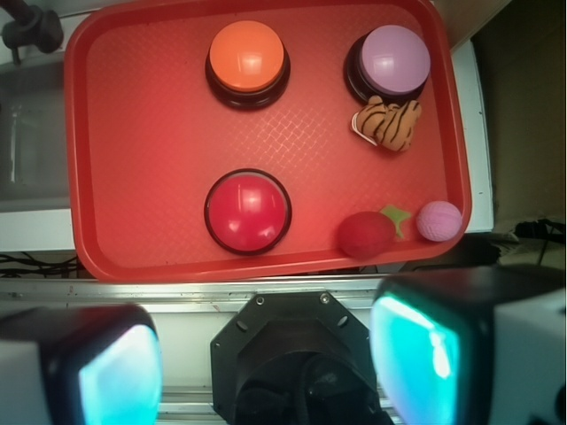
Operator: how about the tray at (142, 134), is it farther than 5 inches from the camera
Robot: yes
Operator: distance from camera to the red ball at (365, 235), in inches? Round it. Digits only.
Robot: 11
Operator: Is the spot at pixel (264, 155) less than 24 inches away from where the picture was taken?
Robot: yes
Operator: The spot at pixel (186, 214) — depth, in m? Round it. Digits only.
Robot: 0.31
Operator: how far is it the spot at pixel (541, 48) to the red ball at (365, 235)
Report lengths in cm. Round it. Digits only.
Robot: 25
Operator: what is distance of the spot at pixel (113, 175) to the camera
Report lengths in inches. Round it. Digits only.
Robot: 12
